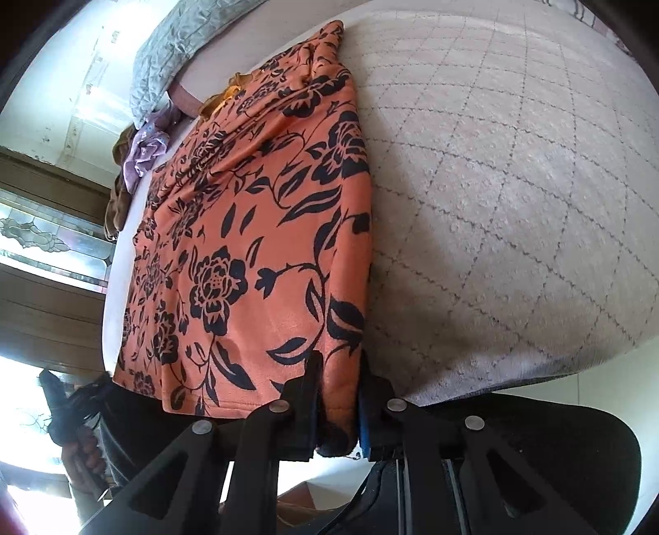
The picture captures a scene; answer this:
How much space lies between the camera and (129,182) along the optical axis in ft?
2.013

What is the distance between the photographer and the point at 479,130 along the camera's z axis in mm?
109

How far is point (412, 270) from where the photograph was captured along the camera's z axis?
0.391 ft

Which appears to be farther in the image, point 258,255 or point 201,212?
point 201,212

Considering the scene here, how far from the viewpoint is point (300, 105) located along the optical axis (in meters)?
0.188

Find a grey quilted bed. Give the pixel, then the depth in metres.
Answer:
(515, 185), 0.095 metres

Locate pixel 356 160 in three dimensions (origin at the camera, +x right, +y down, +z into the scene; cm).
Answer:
(1.5, -7.2, 13.0)

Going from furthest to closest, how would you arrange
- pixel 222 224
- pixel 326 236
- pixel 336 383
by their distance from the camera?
pixel 222 224 > pixel 326 236 > pixel 336 383

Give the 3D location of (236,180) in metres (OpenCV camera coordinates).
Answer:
(-0.091, -0.104, 0.221)

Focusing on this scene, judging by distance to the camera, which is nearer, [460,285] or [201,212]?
[460,285]

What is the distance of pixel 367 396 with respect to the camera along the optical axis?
0.269 ft

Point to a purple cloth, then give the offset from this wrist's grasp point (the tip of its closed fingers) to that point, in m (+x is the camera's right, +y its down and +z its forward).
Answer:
(144, 152), offset (-0.567, -0.449, 0.412)

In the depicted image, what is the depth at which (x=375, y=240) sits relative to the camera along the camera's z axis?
0.134 metres

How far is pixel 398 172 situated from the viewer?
5.30 inches

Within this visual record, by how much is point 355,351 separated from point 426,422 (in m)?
0.039

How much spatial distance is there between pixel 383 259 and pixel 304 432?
9.1 cm

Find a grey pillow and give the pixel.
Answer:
(181, 45)

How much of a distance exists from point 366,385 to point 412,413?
0.074 ft

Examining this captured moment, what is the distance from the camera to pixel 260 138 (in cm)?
20.7

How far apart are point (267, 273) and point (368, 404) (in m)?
0.104
